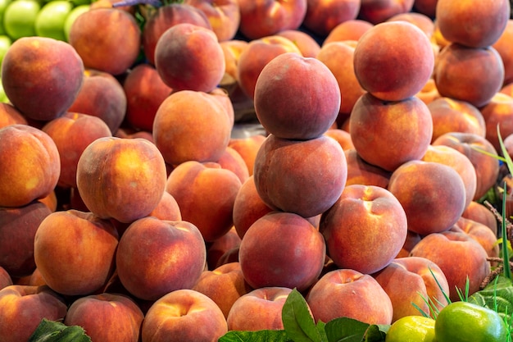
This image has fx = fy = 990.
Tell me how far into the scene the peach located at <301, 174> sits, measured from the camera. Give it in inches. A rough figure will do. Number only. 31
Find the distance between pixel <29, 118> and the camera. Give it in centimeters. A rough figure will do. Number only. 95
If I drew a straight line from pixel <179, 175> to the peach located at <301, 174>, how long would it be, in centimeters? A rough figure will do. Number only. 17
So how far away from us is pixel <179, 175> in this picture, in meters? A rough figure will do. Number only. 0.93
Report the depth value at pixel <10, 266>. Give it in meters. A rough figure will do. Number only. 0.85
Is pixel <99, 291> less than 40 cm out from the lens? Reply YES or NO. NO
